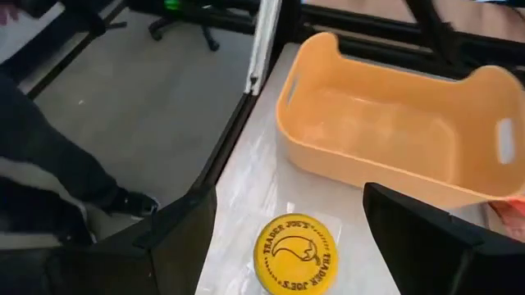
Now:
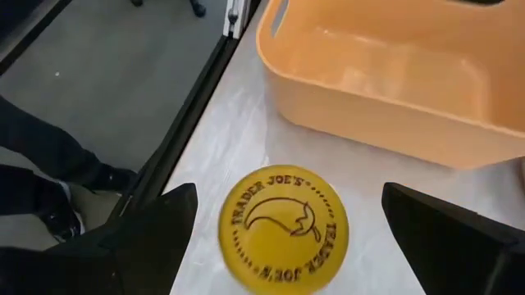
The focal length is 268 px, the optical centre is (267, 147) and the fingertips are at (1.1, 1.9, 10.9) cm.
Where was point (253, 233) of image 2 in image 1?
[277, 259]
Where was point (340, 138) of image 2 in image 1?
[340, 182]
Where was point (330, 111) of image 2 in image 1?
[331, 165]
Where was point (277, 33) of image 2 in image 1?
[290, 102]
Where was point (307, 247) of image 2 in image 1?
[311, 268]
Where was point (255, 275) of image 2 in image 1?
[279, 286]
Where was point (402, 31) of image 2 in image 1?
[390, 94]
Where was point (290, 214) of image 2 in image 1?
[301, 247]
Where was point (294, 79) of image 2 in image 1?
[304, 144]
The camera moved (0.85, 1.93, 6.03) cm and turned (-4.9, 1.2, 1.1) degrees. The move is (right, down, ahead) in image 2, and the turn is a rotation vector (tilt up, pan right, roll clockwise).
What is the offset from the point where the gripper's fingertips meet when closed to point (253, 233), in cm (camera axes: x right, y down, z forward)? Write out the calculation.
In image 1: (277, 259)
Lens distortion: small
With the camera's turn undone = (277, 259) rotated by (4.9, -1.2, -1.1) degrees = (273, 233)
Disparity in x = 273 - 253 = 20 px
Pixels from centre = 273 - 267 = 6 px
Depth = (focal length × move right - pixels from centre × move ahead) / disparity = (268 × 0.85 - 6 × 6.03) / 20 = (227.8 - 36.18) / 20 = 191.62 / 20 = 9.6 cm
Right of the camera = (x - centre x) × depth / focal length = (253 - 267) × 9.6 / 268 = -0.5 cm
Down from the camera = (y - centre y) × depth / focal length = (233 - 147) × 9.6 / 268 = 3.1 cm
From the fingertips = (right, down, depth) - fingertips = (-0.5, 3.1, 9.6) - (1.1, 1.9, 10.9) = (-1.6, 1.2, -1.3) cm
Between the fingers? yes
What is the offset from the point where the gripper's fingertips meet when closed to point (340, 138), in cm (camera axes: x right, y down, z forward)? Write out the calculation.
In image 1: (340, 182)
Lens distortion: small
With the camera's turn undone = (340, 182) rotated by (4.9, -1.2, -1.1) degrees = (334, 157)
Disparity in y = 157 - 138 = 19 px
Pixels from centre = 157 - 147 = 10 px
Depth = (focal length × move down - pixels from centre × move ahead) / disparity = (268 × 1.93 - 10 × 6.03) / 19 = (517.24 - 60.3) / 19 = 456.94 / 19 = 24.0 cm
Right of the camera = (x - centre x) × depth / focal length = (340 - 267) × 24.0 / 268 = 6.5 cm
Down from the camera = (y - centre y) × depth / focal length = (138 - 147) × 24.0 / 268 = -0.8 cm
From the fingertips = (right, down, depth) - fingertips = (6.5, -0.8, 24.0) - (1.1, 1.9, 10.9) = (5.4, -2.7, 13.1) cm
Between the fingers? no
